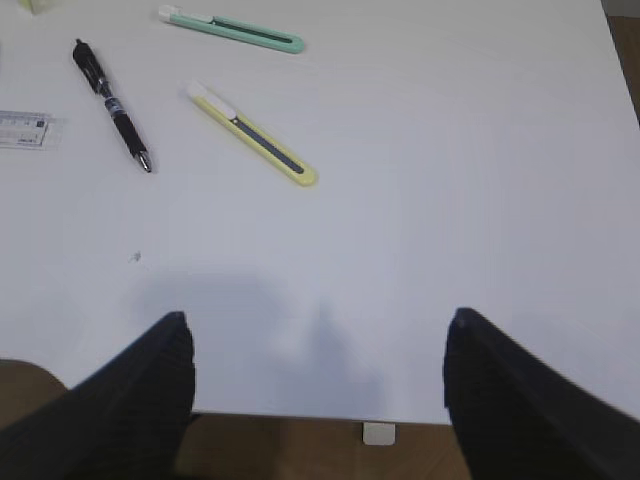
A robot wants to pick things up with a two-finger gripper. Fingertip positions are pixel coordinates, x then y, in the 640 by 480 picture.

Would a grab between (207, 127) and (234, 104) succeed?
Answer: Yes

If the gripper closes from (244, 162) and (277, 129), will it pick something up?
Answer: Yes

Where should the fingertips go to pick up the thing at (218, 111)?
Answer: [[232, 151], [266, 121]]

